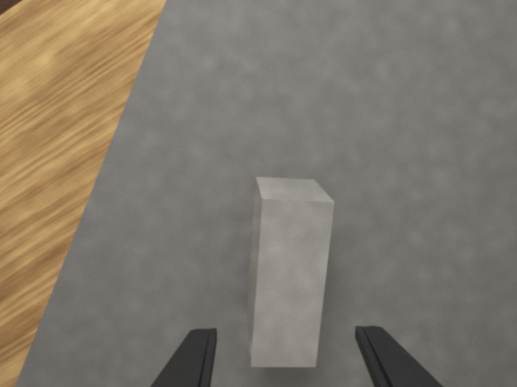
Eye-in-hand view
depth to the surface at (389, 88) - 22 cm.
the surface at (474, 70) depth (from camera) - 22 cm.
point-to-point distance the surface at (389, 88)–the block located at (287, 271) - 11 cm.
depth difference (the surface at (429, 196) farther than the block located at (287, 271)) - 4 cm.
